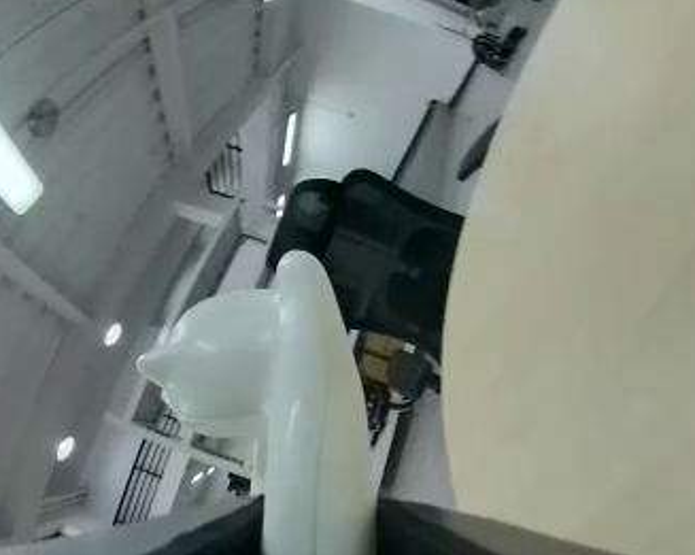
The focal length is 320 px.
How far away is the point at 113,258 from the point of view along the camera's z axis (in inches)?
91.46

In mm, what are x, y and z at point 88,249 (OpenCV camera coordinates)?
(-1980, -299, 2093)

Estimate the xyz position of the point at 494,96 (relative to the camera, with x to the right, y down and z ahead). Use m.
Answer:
(1.428, -1.812, 2.971)

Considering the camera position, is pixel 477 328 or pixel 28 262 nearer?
pixel 477 328

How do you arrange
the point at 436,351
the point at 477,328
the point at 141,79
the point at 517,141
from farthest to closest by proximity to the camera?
the point at 141,79, the point at 436,351, the point at 517,141, the point at 477,328

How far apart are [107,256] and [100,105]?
1.22 m

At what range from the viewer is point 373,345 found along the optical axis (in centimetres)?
211.9

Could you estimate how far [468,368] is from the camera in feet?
1.08

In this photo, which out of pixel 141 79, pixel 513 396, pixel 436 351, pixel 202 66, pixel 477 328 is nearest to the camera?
pixel 513 396

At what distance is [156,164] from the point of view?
2653 mm

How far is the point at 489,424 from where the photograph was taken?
250 mm

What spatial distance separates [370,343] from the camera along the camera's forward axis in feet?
6.97

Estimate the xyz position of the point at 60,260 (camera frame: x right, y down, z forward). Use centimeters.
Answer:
(-200.1, -21.5, 182.1)

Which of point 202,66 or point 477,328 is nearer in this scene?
point 477,328

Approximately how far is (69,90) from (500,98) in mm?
3300

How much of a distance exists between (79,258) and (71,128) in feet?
3.14

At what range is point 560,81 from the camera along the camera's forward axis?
380mm

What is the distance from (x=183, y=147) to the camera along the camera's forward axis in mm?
2852

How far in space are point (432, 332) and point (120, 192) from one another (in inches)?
104.23

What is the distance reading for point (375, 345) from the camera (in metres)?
2.12

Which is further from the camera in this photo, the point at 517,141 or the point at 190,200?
the point at 190,200

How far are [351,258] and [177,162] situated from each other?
285.2 centimetres

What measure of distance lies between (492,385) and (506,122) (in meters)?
0.46
